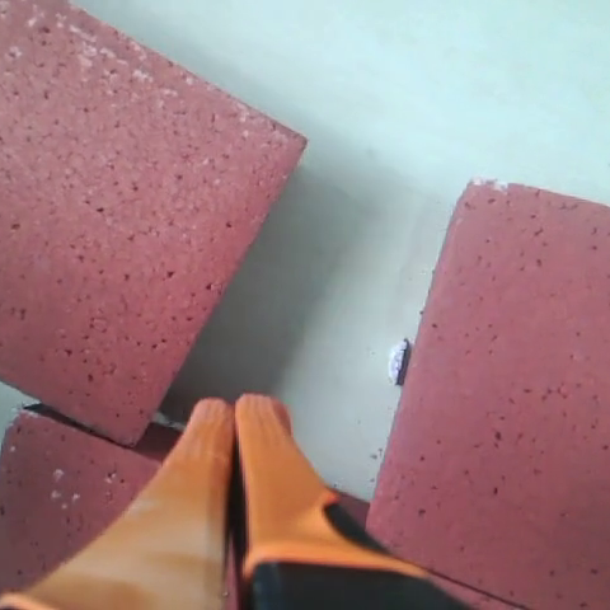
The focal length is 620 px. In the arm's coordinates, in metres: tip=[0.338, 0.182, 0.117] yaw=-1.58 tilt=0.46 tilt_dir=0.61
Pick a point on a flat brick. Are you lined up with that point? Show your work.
Flat brick: pixel (529, 383)
Where the gripper would land: (324, 364)
Gap right in the picture ≈ 0.066 m
Gap up in the picture ≈ 0.003 m
Picture right, in the arm's axes = (cos(yaw), sin(yaw)) = (cos(-1.58), sin(-1.58)) = (-0.009, -1.000)
Picture up, in the arm's axes = (-sin(yaw), cos(yaw)) = (1.000, -0.009)
Move = gap right × picture right + gap up × picture up = 0.066 × (-0.009, -1.000) + 0.003 × (1.000, -0.009) = (0.002, -0.066) m
Target = tip + move = (0.338, 0.182) + (0.002, -0.066) = (0.340, 0.116) m
Length of the move = √(0.002² + (-0.066)²) = 0.066 m
Lined up (within 0.02 m)? 0.066 ≥ 0.02, so no
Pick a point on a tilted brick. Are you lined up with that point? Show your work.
Tilted brick: pixel (54, 205)
Where the gripper would land: (324, 364)
Gap right in the picture ≈ -0.074 m
Gap up in the picture ≈ 0.053 m
Picture right, in the arm's axes = (cos(yaw), sin(yaw)) = (cos(-1.58), sin(-1.58)) = (-0.009, -1.000)
Picture up, in the arm's axes = (-sin(yaw), cos(yaw)) = (1.000, -0.009)
Move = gap right × picture right + gap up × picture up = -0.074 × (-0.009, -1.000) + 0.053 × (1.000, -0.009) = (0.054, 0.074) m
Target = tip + move = (0.338, 0.182) + (0.054, 0.074) = (0.392, 0.256) m
Length of the move = √(0.054² + 0.074²) = 0.092 m
Lined up (within 0.02 m)? 0.092 ≥ 0.02, so no
